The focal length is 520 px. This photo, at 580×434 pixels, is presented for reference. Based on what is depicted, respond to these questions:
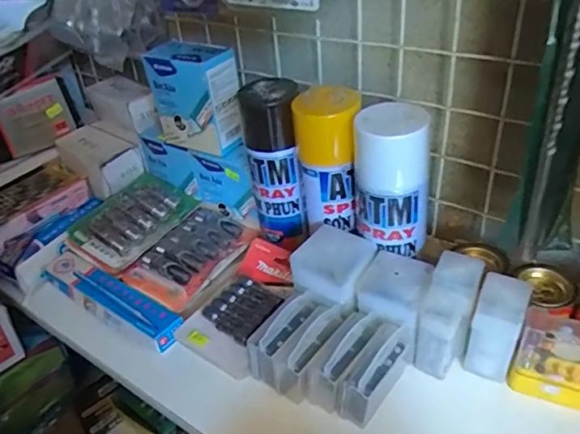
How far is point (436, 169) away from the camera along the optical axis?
0.537 m

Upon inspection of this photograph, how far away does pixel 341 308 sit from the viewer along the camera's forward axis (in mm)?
461

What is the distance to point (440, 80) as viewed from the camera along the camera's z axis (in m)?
0.508

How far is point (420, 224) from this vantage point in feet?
1.541

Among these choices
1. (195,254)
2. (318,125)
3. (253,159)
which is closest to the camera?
(318,125)

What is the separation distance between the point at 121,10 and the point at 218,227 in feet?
0.921

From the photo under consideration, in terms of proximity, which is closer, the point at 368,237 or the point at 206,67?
the point at 368,237

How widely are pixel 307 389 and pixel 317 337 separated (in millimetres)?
44

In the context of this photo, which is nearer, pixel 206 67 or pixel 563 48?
pixel 563 48

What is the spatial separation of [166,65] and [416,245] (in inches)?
13.09

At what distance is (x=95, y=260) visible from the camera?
1.961 feet

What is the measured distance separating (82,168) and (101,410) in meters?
0.346

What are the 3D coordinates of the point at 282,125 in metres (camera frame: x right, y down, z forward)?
(-0.008, -0.090, 0.510)

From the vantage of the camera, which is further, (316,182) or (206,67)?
(206,67)

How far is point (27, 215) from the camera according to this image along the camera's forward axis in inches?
24.35

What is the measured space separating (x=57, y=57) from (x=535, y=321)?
672 millimetres

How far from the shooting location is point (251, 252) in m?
0.584

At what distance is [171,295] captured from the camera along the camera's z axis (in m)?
0.555

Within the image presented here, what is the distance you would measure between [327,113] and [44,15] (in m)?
0.436

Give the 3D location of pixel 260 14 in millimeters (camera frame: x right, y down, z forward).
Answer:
(-32, -221, 566)

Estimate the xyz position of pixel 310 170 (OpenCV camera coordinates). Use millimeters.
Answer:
(19, -44, 488)

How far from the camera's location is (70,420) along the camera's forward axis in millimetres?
681

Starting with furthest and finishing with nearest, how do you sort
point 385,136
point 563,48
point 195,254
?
point 195,254 > point 385,136 > point 563,48
